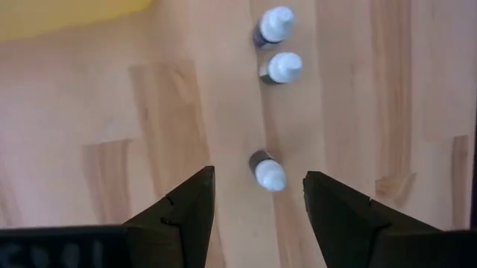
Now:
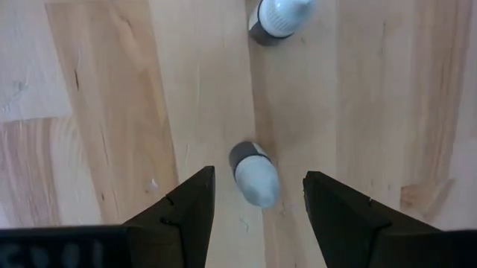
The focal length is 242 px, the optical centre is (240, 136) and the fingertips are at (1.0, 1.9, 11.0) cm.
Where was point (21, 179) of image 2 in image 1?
[105, 183]
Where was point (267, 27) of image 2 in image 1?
[274, 78]
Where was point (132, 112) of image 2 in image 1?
[182, 133]
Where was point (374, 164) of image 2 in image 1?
[354, 163]
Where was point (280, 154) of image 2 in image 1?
[285, 158]
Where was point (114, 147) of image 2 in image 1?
[169, 158]
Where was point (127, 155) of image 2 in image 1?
[178, 164]
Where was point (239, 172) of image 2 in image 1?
[257, 172]
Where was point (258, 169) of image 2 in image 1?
[270, 169]
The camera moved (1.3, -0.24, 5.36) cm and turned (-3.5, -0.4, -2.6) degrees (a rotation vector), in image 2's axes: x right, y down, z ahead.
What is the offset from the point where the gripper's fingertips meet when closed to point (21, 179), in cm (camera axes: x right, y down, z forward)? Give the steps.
In image 1: (105, 183)
Lens distortion: small
Corrected for the turn = (105, 183) rotated by (3.5, 0.4, 2.6) degrees = (107, 162)
Parallax in x = 107 - 21 = 86 px
Pixels from centre = 107 - 240 = -133 px
Depth = (focal length × move right - pixels from centre × move ahead) / parallax = (242 × 1.3 - (-133) × 5.36) / 86 = (314.6 - (-712.88)) / 86 = 1027.48 / 86 = 11.9 cm
Right of the camera = (x - centre x) × depth / focal length = (21 - 240) × 11.9 / 242 = -10.8 cm
Down from the camera = (y - centre y) × depth / focal length = (179 - 136) × 11.9 / 242 = 2.1 cm
From the fingertips = (right, down, depth) - fingertips = (-10.8, 2.1, 11.9) - (1.0, 1.9, 11.0) = (-11.8, 0.2, 0.9) cm
Between the fingers? no
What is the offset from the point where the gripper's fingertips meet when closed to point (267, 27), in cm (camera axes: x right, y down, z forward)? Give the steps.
In image 1: (274, 78)
Lens distortion: small
Corrected for the turn = (274, 78) rotated by (3.5, 0.4, 2.6) degrees = (279, 64)
Parallax in y = 64 - 27 = 37 px
Pixels from centre = 64 - 136 = -72 px
Depth = (focal length × move down - pixels from centre × move ahead) / parallax = (242 × (-0.24) - (-72) × 5.36) / 37 = (-58.08 - (-385.92)) / 37 = 327.84 / 37 = 8.9 cm
Right of the camera = (x - centre x) × depth / focal length = (267 - 240) × 8.9 / 242 = 1.0 cm
Down from the camera = (y - centre y) × depth / focal length = (27 - 136) × 8.9 / 242 = -4.0 cm
From the fingertips = (right, down, depth) - fingertips = (1.0, -4.0, 8.9) - (1.0, 1.9, 11.0) = (0.0, -5.9, -2.1) cm
Between the fingers? no
